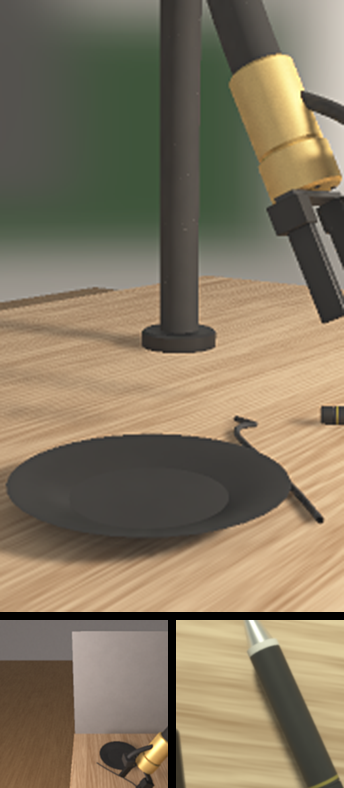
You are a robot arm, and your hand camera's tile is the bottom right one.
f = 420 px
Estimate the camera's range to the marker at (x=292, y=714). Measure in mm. around 195 mm
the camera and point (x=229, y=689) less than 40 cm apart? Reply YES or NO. YES
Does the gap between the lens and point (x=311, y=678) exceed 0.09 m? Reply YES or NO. YES
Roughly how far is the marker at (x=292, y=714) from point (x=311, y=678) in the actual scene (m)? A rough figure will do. around 0.03 m
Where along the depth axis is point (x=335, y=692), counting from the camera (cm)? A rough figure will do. around 21 cm
